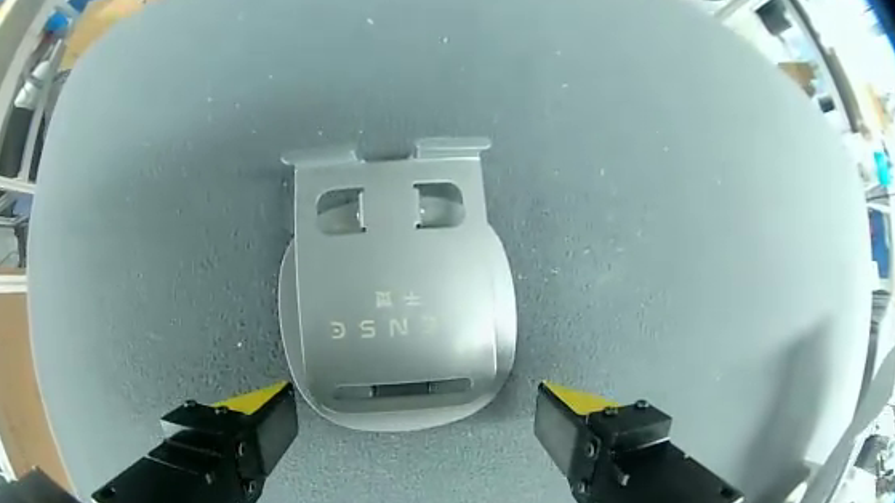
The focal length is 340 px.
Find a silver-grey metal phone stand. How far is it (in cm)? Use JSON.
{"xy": [397, 308], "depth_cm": 9.9}
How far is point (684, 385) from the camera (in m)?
0.123
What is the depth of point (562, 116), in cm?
12.3
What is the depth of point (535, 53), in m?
0.123
